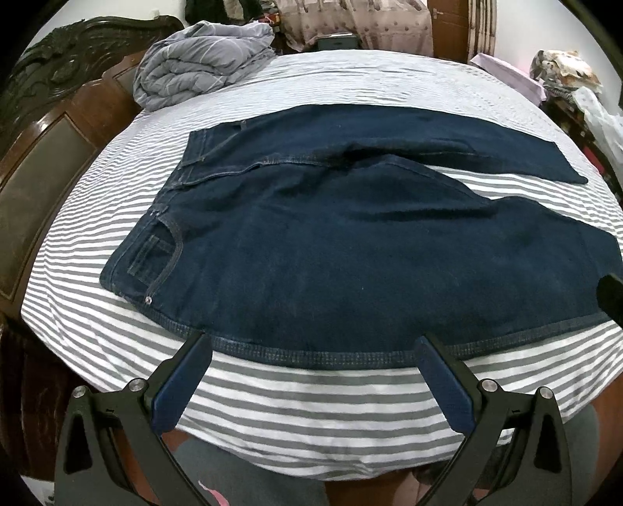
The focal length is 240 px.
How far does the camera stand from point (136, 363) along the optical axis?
0.195 m

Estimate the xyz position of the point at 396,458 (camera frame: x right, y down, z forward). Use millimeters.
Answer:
(72, 164, 143)

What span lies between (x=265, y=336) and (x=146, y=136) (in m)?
0.740

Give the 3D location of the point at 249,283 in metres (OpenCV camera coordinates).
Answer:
(-0.057, 0.018, 0.218)

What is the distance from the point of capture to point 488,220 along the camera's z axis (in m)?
0.225

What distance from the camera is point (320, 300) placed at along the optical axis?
0.676ft

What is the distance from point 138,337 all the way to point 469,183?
1.477 ft

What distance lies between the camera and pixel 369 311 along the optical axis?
197 mm

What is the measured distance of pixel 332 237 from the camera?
0.234 meters

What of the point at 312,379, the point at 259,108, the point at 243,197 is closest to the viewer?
the point at 312,379

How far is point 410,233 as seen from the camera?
8.98 inches

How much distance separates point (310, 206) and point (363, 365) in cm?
16.7

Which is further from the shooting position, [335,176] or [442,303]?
[335,176]

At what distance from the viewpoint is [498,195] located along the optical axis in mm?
246

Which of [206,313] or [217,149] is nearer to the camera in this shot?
[206,313]

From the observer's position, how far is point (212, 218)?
0.847ft

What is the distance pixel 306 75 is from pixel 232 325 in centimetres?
77.6

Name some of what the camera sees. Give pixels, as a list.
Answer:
- dark carved headboard [50,128]
